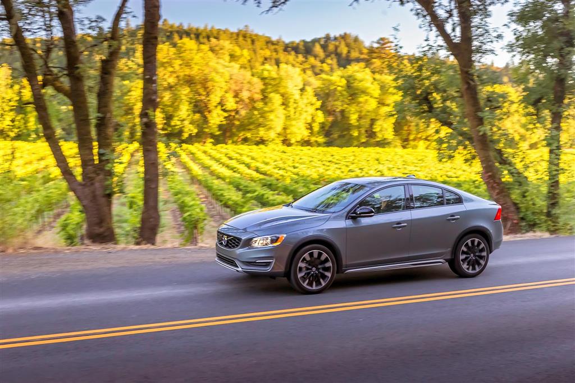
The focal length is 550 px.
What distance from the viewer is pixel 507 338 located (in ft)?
20.4

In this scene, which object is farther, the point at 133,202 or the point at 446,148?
the point at 133,202

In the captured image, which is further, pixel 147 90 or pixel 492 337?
pixel 147 90

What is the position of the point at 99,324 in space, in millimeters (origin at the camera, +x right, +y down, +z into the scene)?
(-2195, 1555, 6402)

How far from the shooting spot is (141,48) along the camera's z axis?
15.5 m

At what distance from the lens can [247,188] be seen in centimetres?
3050

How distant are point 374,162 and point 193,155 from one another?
1997 cm

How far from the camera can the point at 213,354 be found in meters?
5.54

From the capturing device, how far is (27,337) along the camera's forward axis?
19.5 ft

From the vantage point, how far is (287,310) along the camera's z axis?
7055mm

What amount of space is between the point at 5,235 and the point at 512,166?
1511cm

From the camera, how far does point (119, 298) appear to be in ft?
24.7

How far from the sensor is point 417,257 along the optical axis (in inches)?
341

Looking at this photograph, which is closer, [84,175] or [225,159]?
[84,175]

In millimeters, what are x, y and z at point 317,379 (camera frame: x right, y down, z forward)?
(272, 1708, 4961)

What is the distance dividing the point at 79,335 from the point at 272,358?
7.24 ft

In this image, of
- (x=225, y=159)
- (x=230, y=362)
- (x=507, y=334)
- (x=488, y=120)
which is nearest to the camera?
(x=230, y=362)

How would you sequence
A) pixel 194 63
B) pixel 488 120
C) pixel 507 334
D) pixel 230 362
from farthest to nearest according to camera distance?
pixel 194 63 > pixel 488 120 > pixel 507 334 > pixel 230 362

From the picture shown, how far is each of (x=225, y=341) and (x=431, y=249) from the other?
13.8 feet

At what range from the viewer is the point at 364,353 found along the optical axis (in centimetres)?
565

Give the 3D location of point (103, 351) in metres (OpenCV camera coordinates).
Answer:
(-1.87, 1.63, 5.55)

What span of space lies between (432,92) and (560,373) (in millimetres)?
15597

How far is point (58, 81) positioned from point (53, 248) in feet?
14.4
